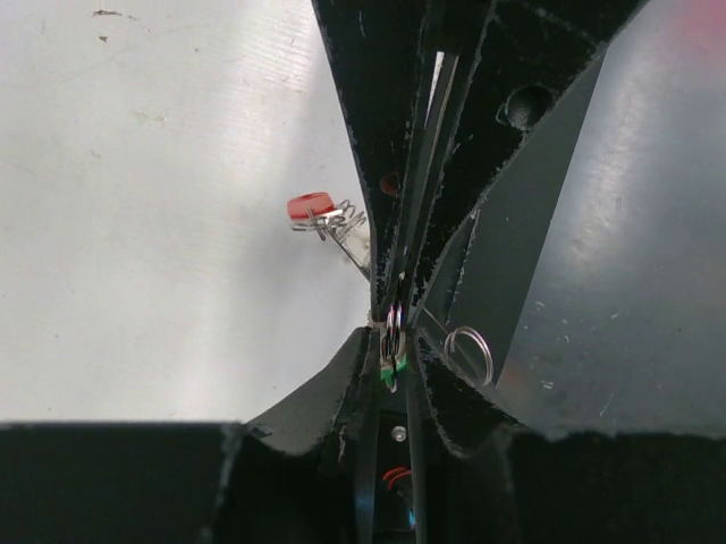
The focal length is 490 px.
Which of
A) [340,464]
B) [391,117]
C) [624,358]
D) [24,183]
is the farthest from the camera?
[624,358]

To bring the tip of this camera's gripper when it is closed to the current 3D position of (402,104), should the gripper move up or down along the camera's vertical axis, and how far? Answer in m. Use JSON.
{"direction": "up", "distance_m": 0.051}

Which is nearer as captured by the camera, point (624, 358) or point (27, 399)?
point (27, 399)

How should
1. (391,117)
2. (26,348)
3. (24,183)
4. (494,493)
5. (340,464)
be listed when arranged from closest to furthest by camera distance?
(494,493)
(340,464)
(391,117)
(24,183)
(26,348)

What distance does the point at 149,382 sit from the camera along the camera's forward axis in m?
0.405

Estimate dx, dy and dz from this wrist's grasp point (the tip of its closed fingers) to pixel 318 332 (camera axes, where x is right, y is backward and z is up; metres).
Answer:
(-0.046, -0.263, -0.030)

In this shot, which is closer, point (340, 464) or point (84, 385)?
point (340, 464)

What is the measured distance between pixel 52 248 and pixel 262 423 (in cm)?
36.4

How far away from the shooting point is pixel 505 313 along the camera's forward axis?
0.427 metres

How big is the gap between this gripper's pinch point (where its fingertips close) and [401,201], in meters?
0.053

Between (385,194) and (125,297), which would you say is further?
(125,297)

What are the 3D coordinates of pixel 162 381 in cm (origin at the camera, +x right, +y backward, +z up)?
(-16.1, -40.6, -8.8)

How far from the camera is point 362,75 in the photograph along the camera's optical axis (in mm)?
88

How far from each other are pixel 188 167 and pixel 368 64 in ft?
1.034

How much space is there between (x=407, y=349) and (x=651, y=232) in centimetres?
39.5

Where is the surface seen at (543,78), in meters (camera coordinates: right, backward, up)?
(0.030, -0.081, 0.032)

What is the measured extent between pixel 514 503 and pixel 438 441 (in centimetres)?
3.4

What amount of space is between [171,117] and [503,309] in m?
0.304

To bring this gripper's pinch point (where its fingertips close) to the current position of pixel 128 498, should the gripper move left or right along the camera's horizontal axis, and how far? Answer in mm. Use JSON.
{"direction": "left", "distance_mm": 24}

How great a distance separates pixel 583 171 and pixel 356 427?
0.392 meters

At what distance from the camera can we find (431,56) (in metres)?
0.084

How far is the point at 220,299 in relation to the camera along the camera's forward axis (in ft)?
1.301

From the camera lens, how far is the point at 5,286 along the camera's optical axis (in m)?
0.376

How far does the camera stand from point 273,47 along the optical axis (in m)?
0.360

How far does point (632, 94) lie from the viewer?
1.311ft

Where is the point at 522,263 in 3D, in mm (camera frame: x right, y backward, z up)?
(139, -419, 7)

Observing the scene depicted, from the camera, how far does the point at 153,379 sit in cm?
40.5
